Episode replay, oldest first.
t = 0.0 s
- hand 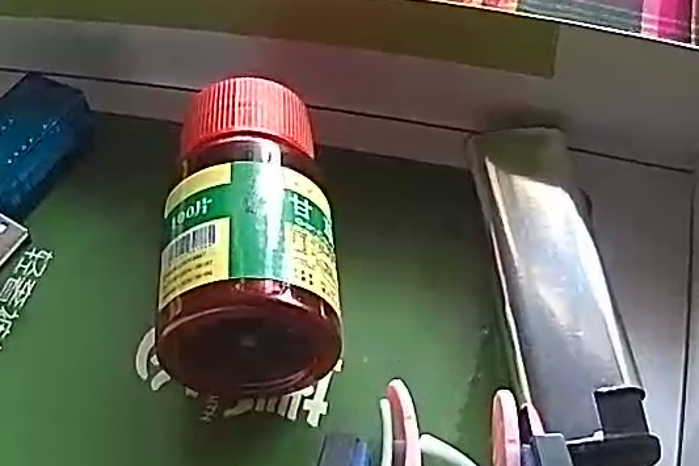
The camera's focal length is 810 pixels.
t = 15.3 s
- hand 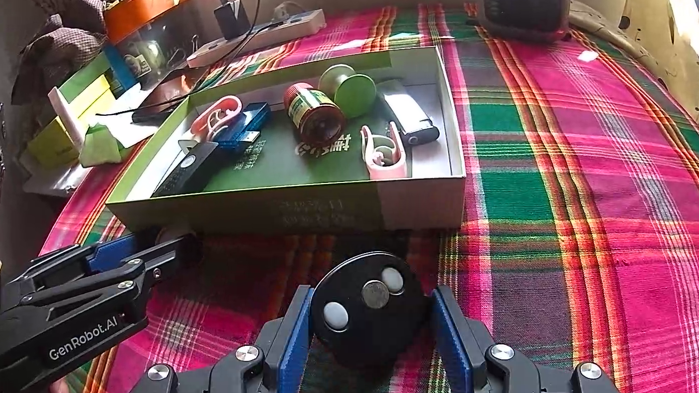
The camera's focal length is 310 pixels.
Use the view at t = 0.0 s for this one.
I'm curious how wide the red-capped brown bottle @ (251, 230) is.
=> 29 millimetres
